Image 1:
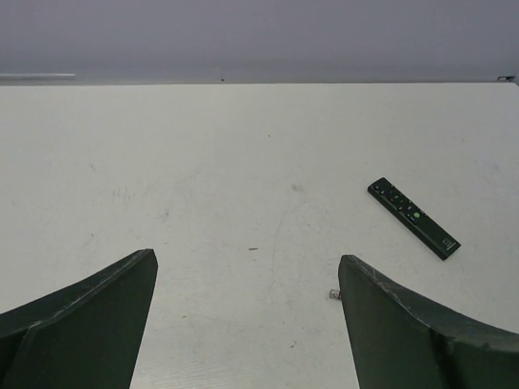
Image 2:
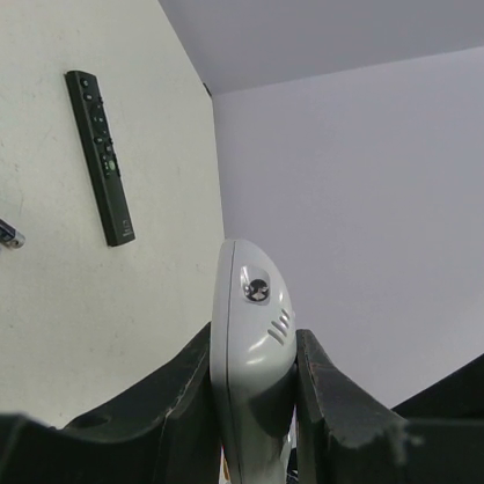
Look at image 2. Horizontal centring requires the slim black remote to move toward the right.
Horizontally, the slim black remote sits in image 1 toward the right.
